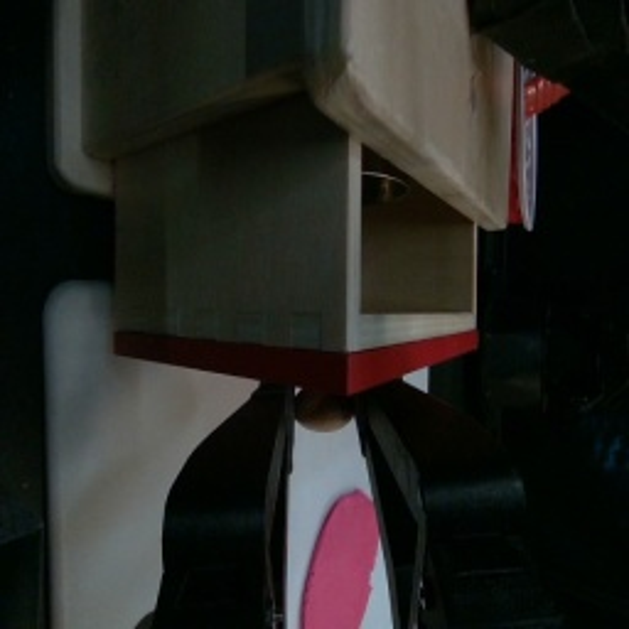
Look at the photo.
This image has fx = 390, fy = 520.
What is the depth value of the point at <143, 165>? Use centimetres. Just the number.
=> 10.8
What is the depth value of the point at <453, 269>? Use centimetres. Just the number.
=> 15.2
What is the depth value of the point at <357, 583>? Use centimetres. Just the number.
=> 23.9
